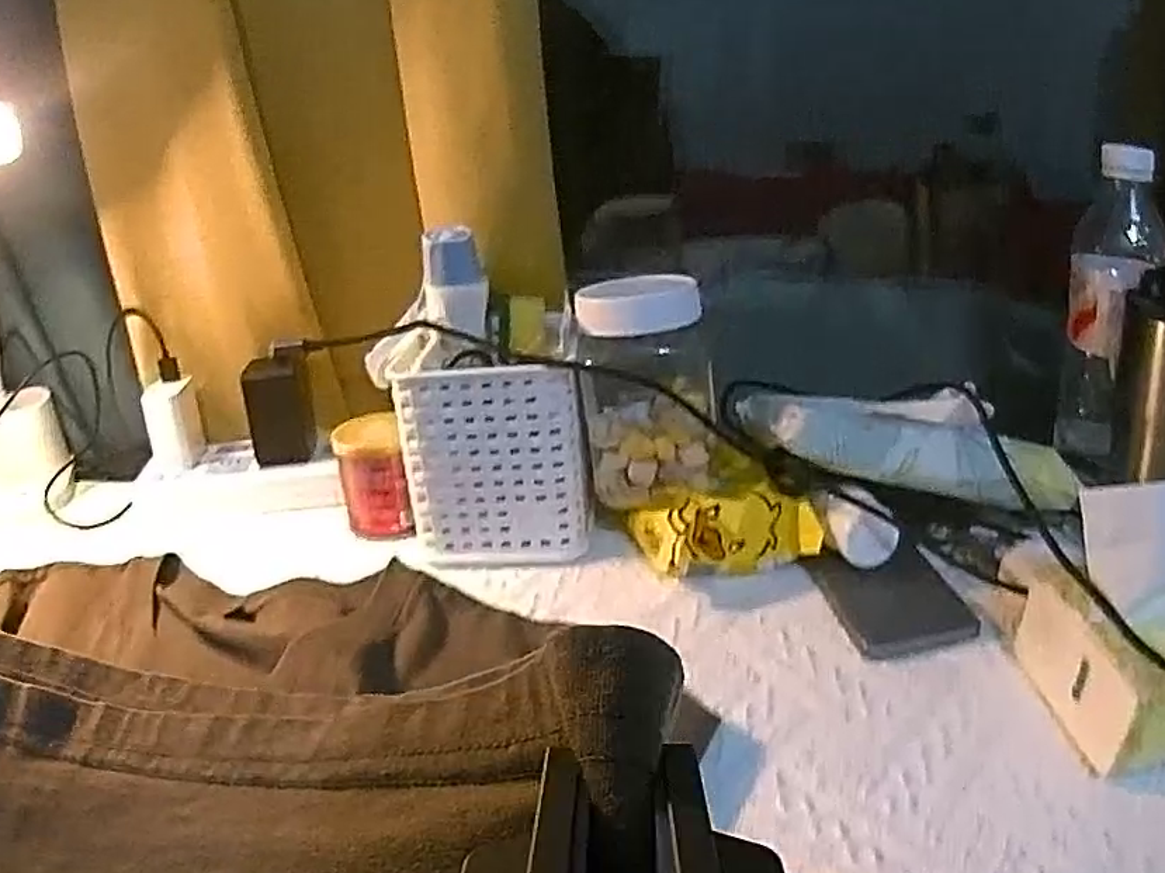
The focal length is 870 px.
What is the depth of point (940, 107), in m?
0.652
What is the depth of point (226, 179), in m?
0.457
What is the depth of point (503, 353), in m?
0.427
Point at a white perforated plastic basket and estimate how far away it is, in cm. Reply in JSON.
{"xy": [488, 439], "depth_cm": 44.0}
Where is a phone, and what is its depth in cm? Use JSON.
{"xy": [894, 609], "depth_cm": 40.7}
